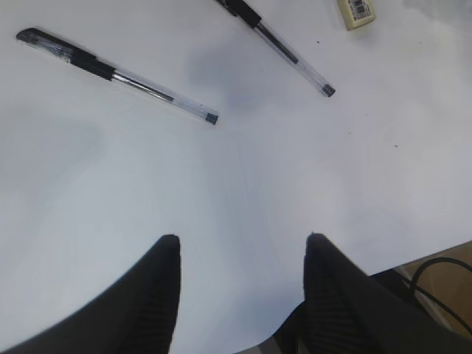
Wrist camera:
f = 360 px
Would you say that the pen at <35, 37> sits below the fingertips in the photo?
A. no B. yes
A. no
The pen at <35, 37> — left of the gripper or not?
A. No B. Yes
B. Yes
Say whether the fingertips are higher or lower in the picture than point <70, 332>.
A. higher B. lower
A. higher
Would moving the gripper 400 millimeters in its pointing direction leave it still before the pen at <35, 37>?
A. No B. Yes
A. No
